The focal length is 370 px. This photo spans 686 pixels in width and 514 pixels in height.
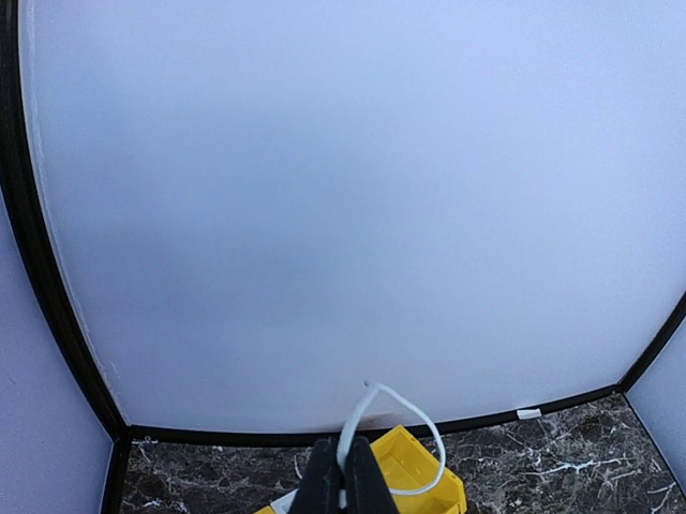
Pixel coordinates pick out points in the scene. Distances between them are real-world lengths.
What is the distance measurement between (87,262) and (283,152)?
10.43 inches

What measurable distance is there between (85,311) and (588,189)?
0.68 metres

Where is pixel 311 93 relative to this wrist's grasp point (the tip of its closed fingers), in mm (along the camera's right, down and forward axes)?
(-23, -200, 212)

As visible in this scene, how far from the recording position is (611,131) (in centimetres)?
35.4

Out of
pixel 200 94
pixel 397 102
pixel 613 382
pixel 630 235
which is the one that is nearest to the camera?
pixel 200 94

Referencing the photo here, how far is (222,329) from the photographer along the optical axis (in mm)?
443

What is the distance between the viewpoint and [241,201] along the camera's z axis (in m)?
0.35

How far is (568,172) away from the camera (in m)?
0.38

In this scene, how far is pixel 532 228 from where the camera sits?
42.0cm

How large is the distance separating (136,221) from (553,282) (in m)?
0.56

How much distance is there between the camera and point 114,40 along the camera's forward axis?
0.24 meters

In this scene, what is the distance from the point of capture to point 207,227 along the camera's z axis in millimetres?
364

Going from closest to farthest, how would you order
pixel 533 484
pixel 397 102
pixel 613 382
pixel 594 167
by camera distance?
pixel 397 102 → pixel 594 167 → pixel 533 484 → pixel 613 382

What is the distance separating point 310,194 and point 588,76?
1.141 feet

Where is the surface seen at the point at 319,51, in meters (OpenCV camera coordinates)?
(-0.012, -0.178, 0.284)

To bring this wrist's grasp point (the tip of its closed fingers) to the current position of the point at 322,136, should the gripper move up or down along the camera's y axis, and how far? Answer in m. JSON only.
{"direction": "up", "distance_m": 0.167}

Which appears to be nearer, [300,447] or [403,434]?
[403,434]

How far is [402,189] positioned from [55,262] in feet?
1.35

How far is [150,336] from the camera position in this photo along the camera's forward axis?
0.44 meters

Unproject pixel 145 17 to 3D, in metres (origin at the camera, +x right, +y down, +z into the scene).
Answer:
(-0.162, -0.207, 0.241)

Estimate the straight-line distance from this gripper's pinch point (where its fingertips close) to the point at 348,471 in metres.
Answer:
0.02

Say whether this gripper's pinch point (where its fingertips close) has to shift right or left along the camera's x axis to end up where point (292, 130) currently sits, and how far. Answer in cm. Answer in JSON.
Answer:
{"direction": "left", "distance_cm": 4.1}

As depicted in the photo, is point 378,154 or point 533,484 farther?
point 533,484

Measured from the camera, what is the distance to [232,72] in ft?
0.93

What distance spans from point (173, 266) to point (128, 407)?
0.32 metres

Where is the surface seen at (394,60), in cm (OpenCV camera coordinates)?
(5.5, -17.8, 29.5)

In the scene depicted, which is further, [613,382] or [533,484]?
[613,382]
